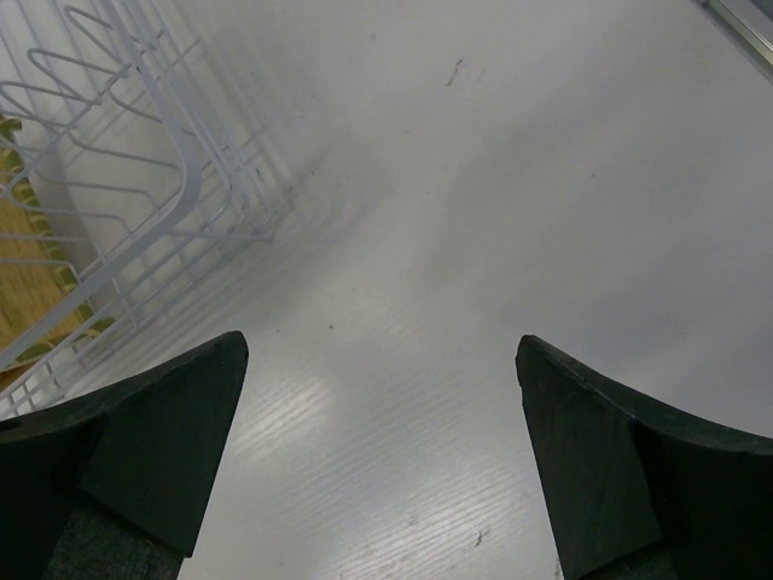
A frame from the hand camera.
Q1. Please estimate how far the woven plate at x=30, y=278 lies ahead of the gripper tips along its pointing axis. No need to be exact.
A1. 14 cm.

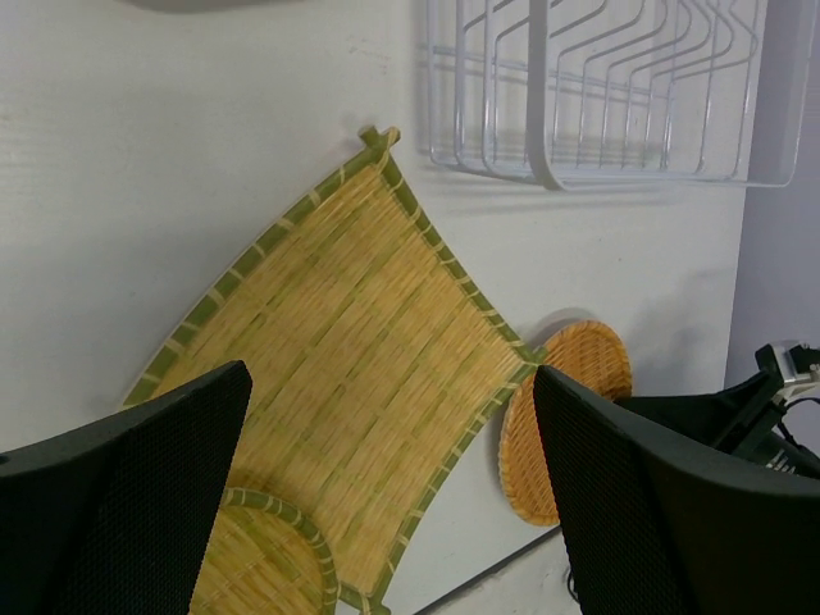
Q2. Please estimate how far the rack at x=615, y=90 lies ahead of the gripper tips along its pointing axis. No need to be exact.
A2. 33 cm.

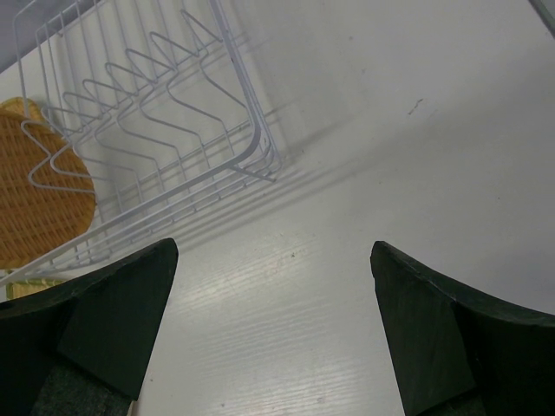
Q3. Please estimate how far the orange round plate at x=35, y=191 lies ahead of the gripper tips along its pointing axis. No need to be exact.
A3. 14 cm.

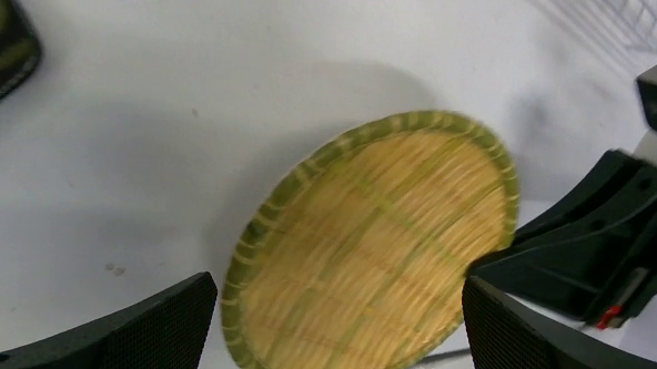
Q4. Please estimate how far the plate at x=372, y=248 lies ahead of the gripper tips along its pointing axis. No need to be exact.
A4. 6 cm.

